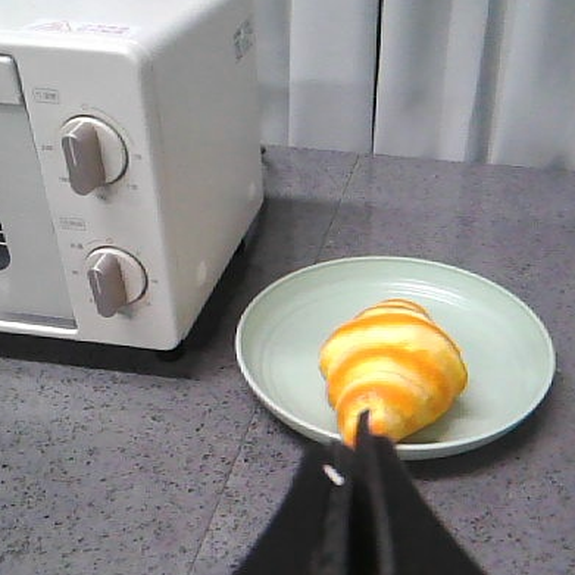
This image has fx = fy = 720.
<question>you're the gripper. is the pale green plate at x=488, y=330 less than 80 cm from your fingertips? True or false?</question>
<answer>True</answer>
<question>The bread at x=396, y=368: still ahead of the fingertips after they advance 40 cm in the direction they face? True or false?</question>
<answer>False</answer>
<question>Does the end effector need a leftward or rightward shift to align with the bread at x=396, y=368?</question>
<answer>Right</answer>
